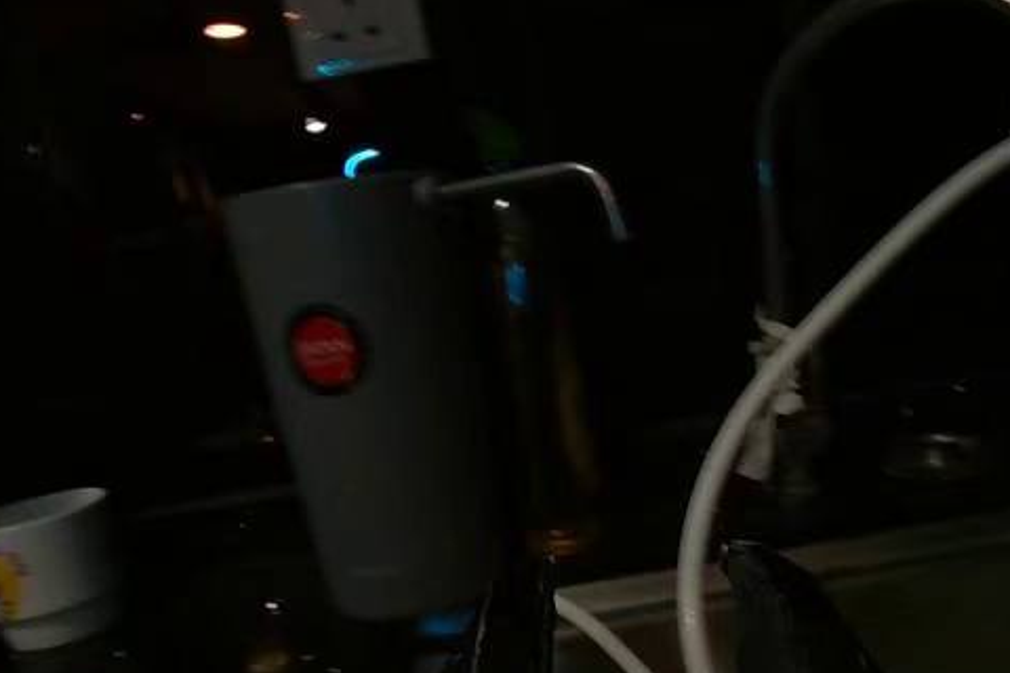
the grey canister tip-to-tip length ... 0.233 m.
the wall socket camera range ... 0.531 m.
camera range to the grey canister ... 0.428 m.
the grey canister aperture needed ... 0.112 m.
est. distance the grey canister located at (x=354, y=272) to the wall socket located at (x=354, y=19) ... 0.205 m.
